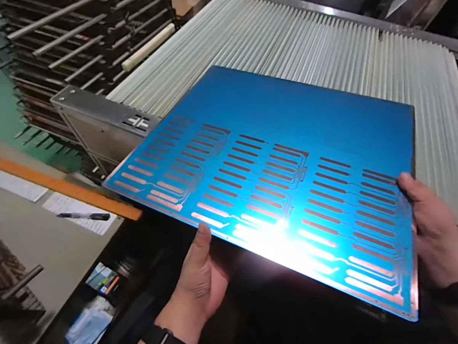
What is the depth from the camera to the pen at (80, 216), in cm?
63.0
